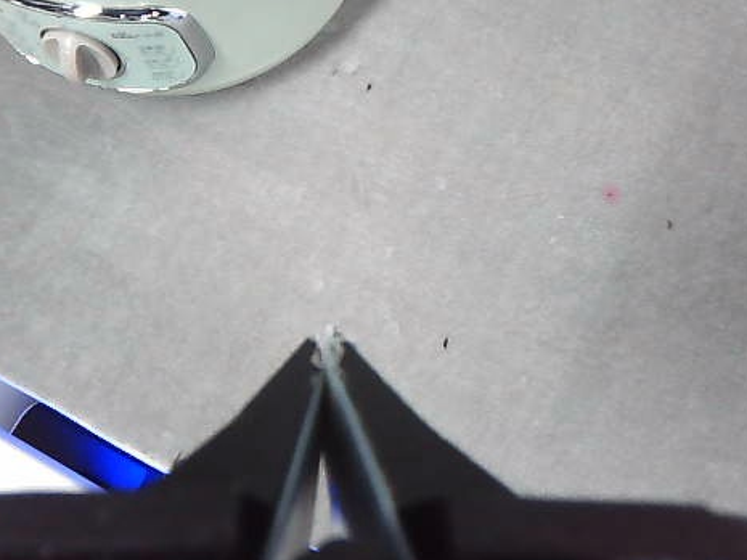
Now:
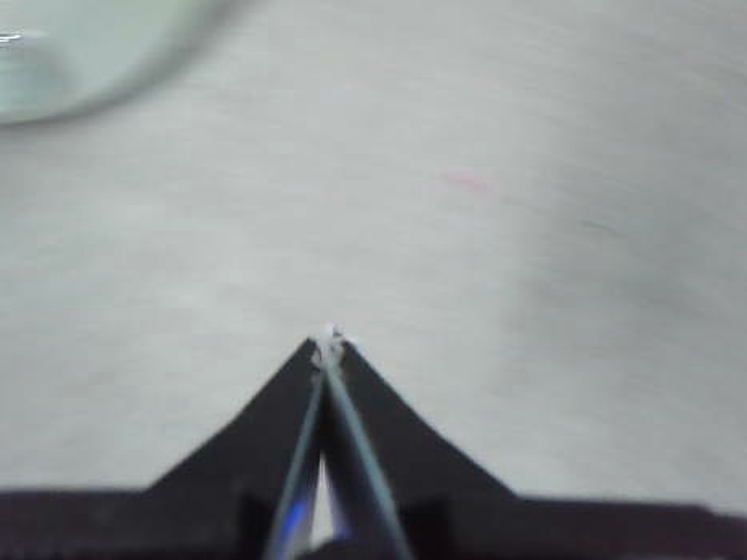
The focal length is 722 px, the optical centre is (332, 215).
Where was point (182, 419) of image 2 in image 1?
hidden
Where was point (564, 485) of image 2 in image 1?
hidden
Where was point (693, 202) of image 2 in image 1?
out of view
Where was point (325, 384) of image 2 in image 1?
on the gripper
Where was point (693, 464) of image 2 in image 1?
out of view
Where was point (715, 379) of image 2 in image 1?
out of view
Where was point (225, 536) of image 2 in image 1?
on the gripper
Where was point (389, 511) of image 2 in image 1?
on the gripper
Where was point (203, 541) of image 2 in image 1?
on the gripper
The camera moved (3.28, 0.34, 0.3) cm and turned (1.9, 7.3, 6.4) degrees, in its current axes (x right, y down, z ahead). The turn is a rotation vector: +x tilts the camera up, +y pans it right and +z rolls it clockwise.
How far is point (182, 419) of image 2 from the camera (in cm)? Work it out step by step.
In image 1: hidden, so can't triangulate
Estimated depth ≈ 39.9 cm
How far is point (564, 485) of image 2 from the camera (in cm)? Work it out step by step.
In image 1: hidden, so can't triangulate
Estimated depth ≈ 39.8 cm
